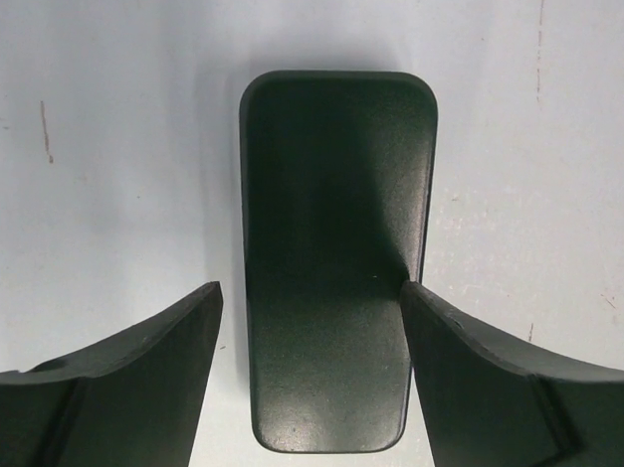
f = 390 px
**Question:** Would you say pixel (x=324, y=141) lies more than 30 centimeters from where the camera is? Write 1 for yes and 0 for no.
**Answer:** 0

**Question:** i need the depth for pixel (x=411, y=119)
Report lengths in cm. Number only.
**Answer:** 13.4

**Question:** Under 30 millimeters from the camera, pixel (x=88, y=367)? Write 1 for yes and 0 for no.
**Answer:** 0

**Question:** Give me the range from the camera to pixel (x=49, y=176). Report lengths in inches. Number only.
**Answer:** 6.7

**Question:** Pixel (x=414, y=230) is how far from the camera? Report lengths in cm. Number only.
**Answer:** 14.4

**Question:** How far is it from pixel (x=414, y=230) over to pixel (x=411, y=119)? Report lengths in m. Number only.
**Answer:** 0.040

